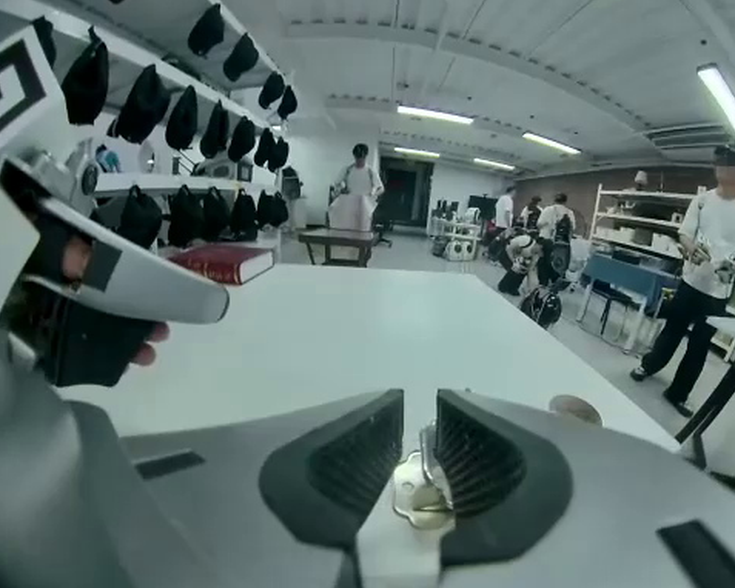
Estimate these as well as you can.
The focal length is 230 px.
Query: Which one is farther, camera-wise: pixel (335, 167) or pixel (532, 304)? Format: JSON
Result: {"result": "pixel (335, 167)"}
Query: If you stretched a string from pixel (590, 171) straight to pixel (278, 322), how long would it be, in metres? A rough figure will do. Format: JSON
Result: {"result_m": 5.9}
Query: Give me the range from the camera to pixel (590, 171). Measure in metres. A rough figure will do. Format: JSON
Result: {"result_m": 3.0}
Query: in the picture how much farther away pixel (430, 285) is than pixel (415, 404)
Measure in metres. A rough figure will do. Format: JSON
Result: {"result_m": 0.3}
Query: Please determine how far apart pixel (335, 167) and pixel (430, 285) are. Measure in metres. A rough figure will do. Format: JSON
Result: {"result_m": 5.0}
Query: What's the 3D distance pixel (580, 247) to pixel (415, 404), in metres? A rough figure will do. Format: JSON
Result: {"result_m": 4.4}
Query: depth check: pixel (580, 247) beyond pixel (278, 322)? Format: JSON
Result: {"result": true}
